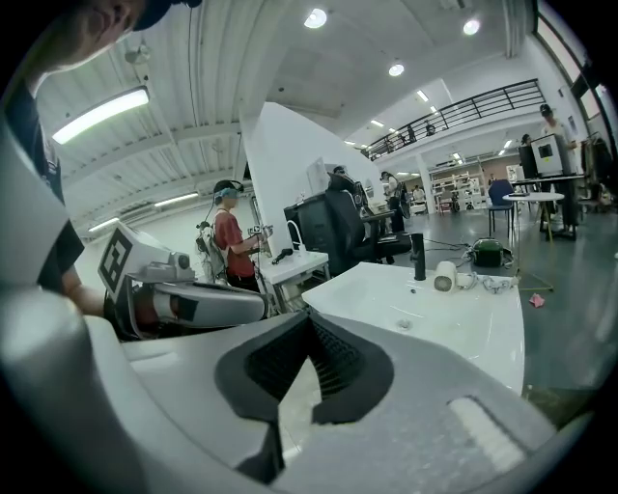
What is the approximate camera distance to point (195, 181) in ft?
8.70

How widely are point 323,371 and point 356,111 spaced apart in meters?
6.39

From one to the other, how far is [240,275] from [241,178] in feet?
9.96

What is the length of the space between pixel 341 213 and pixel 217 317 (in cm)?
117.0

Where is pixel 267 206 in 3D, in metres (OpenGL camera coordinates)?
(-0.480, 0.399, -1.637)

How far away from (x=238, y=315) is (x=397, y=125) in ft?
22.54

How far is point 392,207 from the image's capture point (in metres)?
2.90

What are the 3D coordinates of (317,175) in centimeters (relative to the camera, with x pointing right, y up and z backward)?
(15.0, 125.8, -262.8)

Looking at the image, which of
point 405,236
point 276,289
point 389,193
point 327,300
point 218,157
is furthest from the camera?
point 389,193

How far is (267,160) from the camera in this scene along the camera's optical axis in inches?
64.15

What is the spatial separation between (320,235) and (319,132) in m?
2.73

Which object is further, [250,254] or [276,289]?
[250,254]

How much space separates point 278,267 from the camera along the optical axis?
109.8 cm

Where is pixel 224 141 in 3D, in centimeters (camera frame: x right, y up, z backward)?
(-144.4, 170.5, -199.1)

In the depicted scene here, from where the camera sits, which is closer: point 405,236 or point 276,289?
point 276,289

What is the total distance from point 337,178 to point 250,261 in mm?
1070

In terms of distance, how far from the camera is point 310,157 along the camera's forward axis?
2670 millimetres

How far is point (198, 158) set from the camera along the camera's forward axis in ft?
7.06

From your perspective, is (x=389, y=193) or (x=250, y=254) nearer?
(x=250, y=254)

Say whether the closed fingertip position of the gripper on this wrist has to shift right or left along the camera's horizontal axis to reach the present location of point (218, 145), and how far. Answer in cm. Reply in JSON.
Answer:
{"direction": "left", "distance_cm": 157.3}

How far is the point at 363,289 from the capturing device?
24.33 inches

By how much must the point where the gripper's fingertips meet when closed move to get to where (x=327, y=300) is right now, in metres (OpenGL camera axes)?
(0.077, -0.172, -0.420)

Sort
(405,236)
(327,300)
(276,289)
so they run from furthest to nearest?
(405,236) > (276,289) > (327,300)

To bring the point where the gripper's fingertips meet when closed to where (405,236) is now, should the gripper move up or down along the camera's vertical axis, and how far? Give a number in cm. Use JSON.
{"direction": "up", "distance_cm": 9.0}

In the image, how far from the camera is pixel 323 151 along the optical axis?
2843mm

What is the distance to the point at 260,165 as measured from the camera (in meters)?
1.59

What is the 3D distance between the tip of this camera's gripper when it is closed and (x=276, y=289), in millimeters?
872
